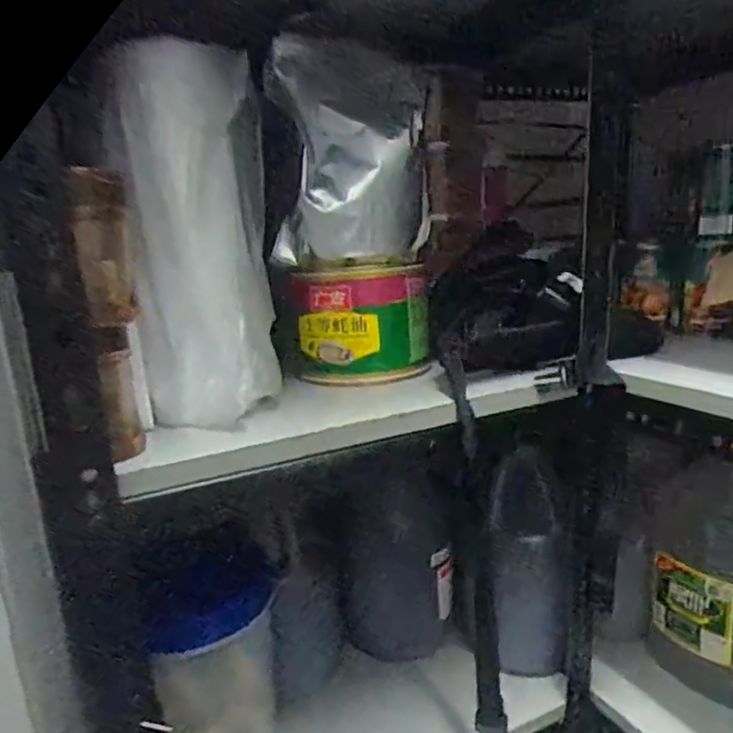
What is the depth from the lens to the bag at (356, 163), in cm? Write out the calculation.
Opposite edges: (340, 39), (340, 263)
Physical size across the view ≈ 22.7 cm
Size in the image = 263 − 39 = 224 px
Focal length ≈ 610 px
Distance = focal length × physical size ÷ size in the image = 610 × 22.7 ÷ 224 = 61.8 cm
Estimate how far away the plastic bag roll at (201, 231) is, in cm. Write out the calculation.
Opposite edges: (174, 36), (206, 429)
Physical size across the view ≈ 33.1 cm
Size in the image = √((206 − 174)² + (429 − 36)²) = 394 px
Distance = focal length × physical size ÷ size in the image = 610 × 33.1 ÷ 394 = 51.2 cm
